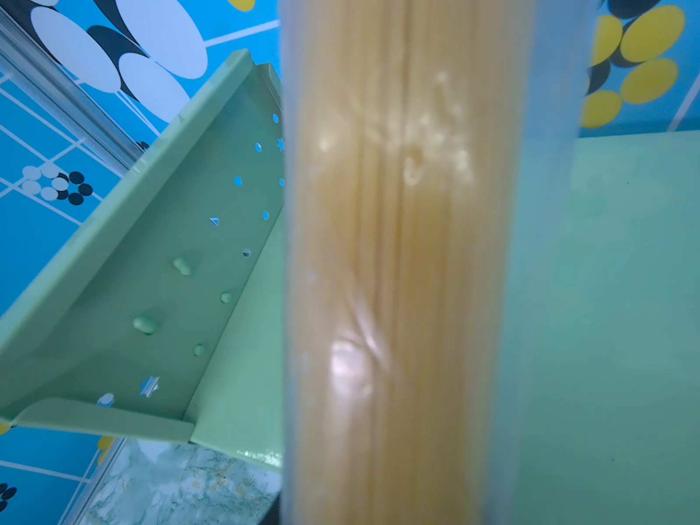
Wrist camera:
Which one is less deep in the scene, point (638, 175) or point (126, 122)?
Point (638, 175) is closer to the camera.
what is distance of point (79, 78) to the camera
I'd say 43.0 centimeters.
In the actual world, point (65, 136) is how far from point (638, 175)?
About 66.5 centimeters apart.
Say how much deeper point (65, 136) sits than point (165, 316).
by 31.2 centimeters
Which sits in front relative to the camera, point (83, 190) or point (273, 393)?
It looks like point (273, 393) is nearer.
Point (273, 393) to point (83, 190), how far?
Roughly 52.6 centimeters in a straight line.
